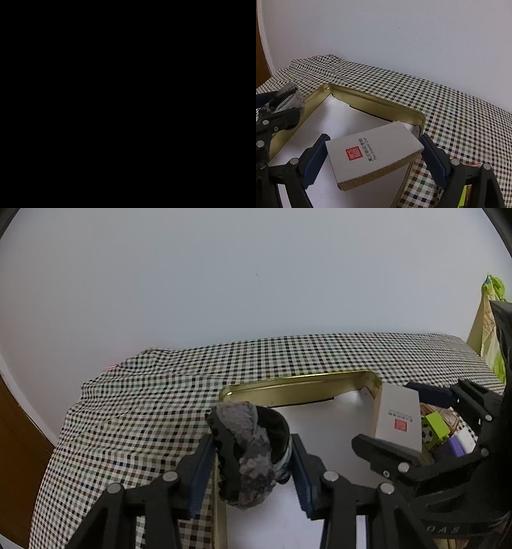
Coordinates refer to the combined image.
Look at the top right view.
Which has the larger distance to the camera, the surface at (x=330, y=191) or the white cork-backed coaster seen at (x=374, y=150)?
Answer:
the surface at (x=330, y=191)
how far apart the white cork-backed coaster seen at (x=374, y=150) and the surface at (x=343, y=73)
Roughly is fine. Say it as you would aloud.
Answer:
three hundred ninety-three millimetres
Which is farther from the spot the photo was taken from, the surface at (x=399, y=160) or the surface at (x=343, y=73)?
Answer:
the surface at (x=343, y=73)
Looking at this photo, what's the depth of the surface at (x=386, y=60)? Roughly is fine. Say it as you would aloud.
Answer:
four hundred forty-four millimetres
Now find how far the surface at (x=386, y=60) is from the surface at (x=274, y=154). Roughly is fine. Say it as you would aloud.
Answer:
four hundred forty-seven millimetres
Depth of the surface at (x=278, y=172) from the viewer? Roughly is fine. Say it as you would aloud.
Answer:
fifty-two millimetres
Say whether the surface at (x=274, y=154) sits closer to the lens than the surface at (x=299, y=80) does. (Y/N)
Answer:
Y
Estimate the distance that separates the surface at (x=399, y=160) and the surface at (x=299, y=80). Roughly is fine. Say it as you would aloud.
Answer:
four hundred seventy-two millimetres
